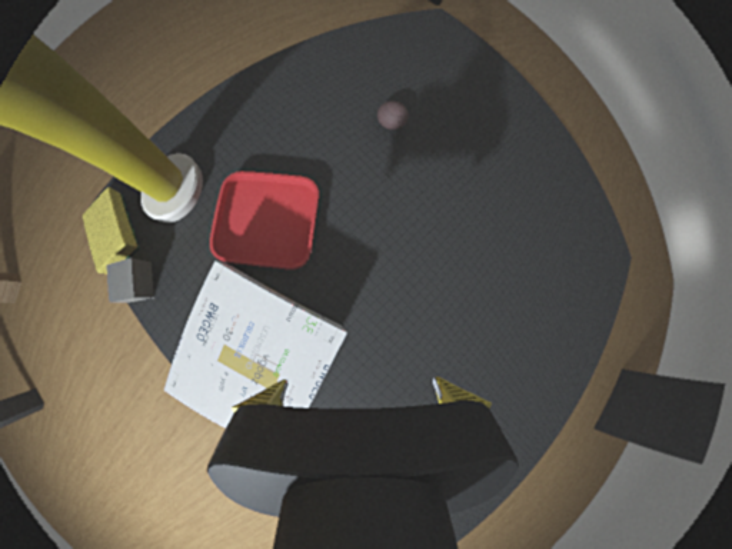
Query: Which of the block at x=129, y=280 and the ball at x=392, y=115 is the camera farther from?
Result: The ball is further.
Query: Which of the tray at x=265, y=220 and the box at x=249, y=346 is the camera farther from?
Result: The tray is further.
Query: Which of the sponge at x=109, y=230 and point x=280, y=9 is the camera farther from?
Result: Point x=280, y=9 is further.
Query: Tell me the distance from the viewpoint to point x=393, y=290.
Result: Roughly 309 mm.
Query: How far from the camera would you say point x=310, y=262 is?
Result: Point x=310, y=262 sits about 290 mm away.
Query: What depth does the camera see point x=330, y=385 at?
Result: Roughly 284 mm.
